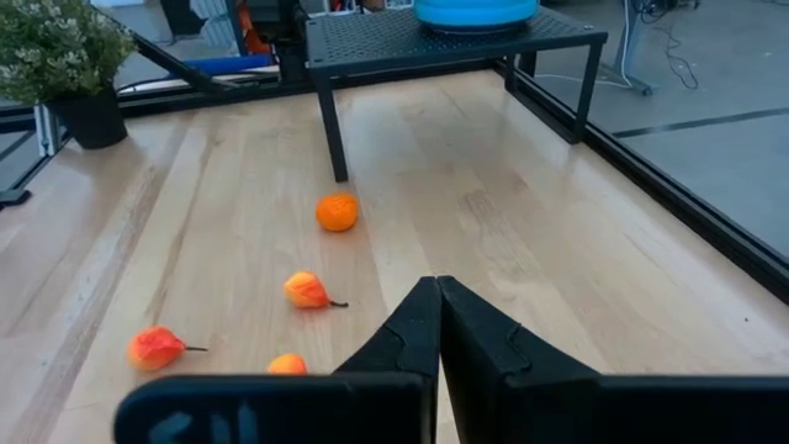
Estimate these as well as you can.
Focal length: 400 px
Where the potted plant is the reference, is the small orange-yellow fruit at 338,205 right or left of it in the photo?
Right.
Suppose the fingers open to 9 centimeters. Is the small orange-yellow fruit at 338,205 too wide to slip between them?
Nope.
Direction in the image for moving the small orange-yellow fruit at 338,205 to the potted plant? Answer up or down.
Up.
